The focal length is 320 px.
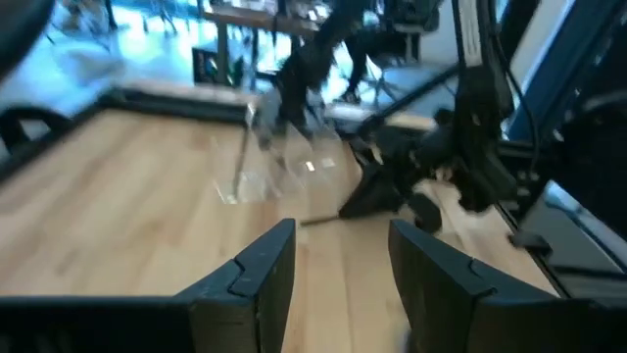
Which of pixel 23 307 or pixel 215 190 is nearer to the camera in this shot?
pixel 23 307

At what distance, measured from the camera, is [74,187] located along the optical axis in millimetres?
430

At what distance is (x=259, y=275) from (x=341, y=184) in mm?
467

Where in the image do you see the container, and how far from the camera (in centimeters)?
(285, 162), 56.1 centimeters

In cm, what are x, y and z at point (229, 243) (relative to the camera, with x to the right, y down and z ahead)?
(-10.6, 7.9, 39.2)

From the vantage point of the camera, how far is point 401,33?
8.768 ft

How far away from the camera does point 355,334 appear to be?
12.59 inches

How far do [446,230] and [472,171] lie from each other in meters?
0.118

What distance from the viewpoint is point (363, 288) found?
0.368 meters

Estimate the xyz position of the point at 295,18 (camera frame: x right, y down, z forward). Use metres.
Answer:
(-0.111, -0.887, 1.737)

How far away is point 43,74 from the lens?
103.41 inches

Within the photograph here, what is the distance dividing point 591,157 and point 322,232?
2.133 ft

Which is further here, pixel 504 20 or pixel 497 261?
pixel 504 20

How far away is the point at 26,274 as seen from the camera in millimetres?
321

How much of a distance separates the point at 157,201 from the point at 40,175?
174 millimetres

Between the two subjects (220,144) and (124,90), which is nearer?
(220,144)

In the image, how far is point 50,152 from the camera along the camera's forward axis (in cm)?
48.5

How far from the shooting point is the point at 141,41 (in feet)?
11.805
